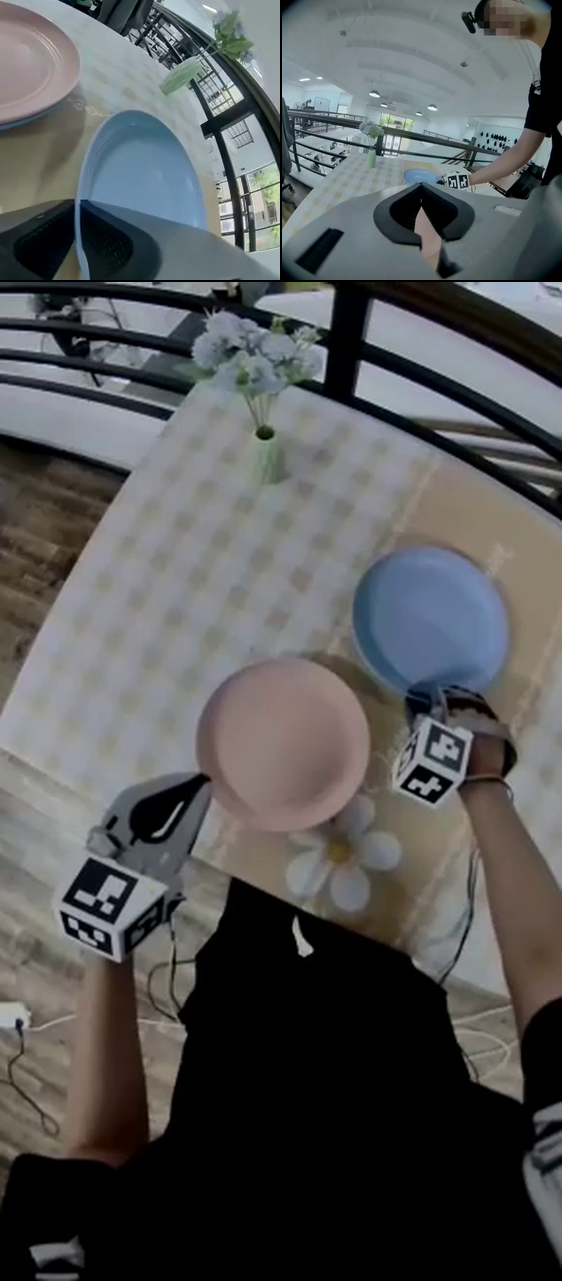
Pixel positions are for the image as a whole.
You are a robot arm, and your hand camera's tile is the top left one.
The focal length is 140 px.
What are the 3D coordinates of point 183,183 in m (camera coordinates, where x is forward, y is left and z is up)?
(0.248, -0.073, -0.071)

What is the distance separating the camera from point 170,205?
0.22m

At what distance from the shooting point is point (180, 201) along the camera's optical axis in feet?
0.77

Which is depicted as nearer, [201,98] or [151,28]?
[201,98]

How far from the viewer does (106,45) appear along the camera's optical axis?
0.34 meters

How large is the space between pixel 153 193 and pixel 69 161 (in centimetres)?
12.8

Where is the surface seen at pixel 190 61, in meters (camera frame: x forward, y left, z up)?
(0.383, -0.151, 0.205)

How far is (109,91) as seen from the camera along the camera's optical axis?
0.801ft

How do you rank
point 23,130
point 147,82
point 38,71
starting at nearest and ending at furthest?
point 23,130 < point 38,71 < point 147,82

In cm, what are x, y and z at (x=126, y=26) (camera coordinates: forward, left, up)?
(105.8, 3.8, 97.8)

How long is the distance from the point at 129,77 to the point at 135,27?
1159 mm

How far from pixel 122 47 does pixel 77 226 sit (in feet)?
1.56

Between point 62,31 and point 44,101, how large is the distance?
0.16 meters

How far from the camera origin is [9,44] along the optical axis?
0.12 meters

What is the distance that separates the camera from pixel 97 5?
91.2cm

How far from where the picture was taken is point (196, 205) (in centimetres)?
23.9

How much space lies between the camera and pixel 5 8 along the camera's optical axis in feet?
0.33

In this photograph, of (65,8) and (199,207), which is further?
(65,8)

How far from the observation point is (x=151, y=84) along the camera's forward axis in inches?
16.03

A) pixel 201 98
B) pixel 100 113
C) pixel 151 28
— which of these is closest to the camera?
pixel 100 113

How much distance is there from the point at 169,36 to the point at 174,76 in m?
3.99

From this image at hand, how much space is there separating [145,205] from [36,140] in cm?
15.6

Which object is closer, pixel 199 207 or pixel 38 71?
pixel 38 71
